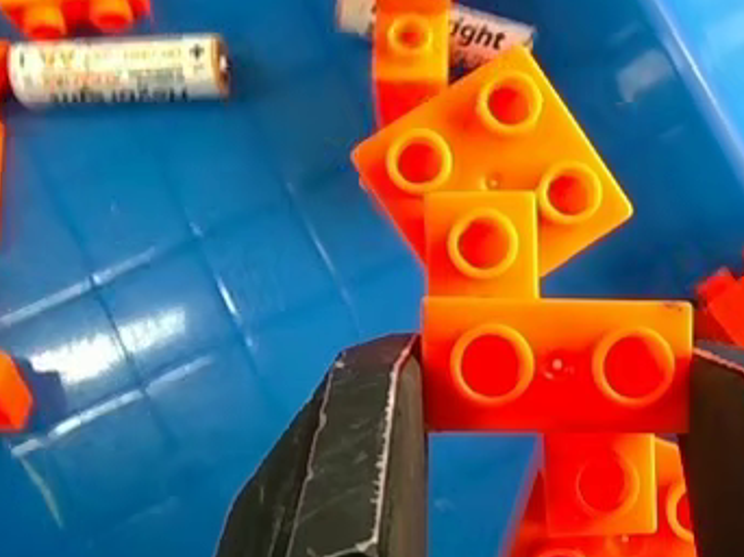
If this image were projected onto a thin screen and watched from in front of the screen, would the battery seen at column 177, row 68 appear to the right or left of the orange brick seen at column 514, row 366?
(a) left
(b) right
Answer:
a
If the orange brick seen at column 514, row 366 tows the battery seen at column 177, row 68 behind it, which way is the pair heading in the image, left or right?
(a) right
(b) left
Answer:
a
If the robot must leave behind whichever item appears nearer the top of the photo, which of the orange brick seen at column 514, row 366 or the battery seen at column 177, row 68 does it take?
(a) the orange brick
(b) the battery
Answer:
a
